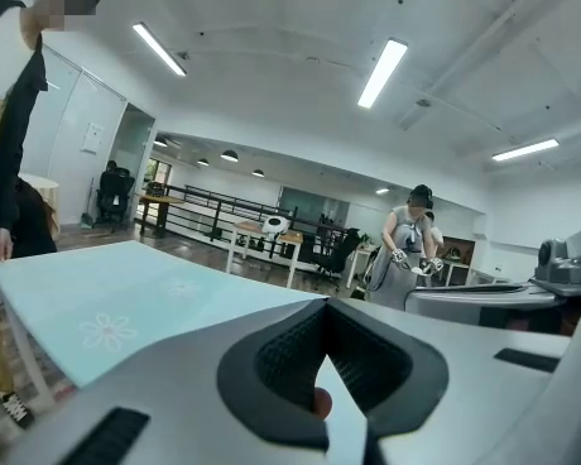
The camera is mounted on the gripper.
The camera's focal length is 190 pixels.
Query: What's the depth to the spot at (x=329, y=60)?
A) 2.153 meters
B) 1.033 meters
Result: A
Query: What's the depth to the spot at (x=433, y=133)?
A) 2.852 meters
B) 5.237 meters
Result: A
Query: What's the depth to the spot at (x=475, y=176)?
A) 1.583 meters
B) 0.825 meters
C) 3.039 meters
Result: C
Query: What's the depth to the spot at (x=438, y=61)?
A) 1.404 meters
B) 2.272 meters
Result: A
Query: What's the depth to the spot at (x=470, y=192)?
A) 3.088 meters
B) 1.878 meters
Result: A
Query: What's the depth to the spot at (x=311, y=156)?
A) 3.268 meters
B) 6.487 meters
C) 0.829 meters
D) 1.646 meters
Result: A
